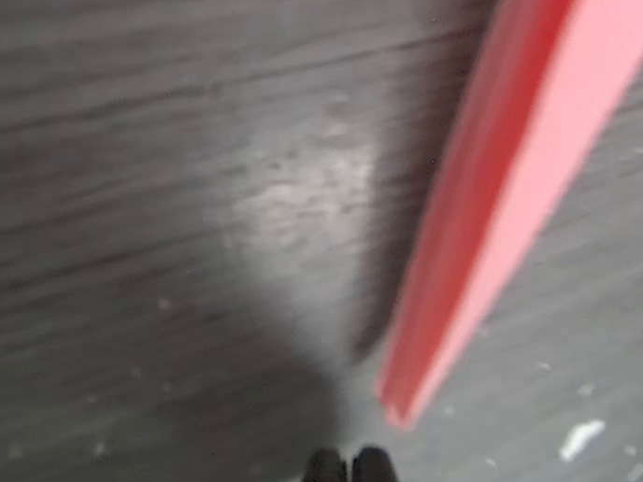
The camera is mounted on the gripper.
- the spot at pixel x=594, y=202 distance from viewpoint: 103 mm
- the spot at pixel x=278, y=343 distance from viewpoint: 93 mm
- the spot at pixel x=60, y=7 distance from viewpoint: 61 mm
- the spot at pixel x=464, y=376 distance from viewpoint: 112 mm
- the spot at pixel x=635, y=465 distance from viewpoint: 150 mm
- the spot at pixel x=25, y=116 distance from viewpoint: 65 mm
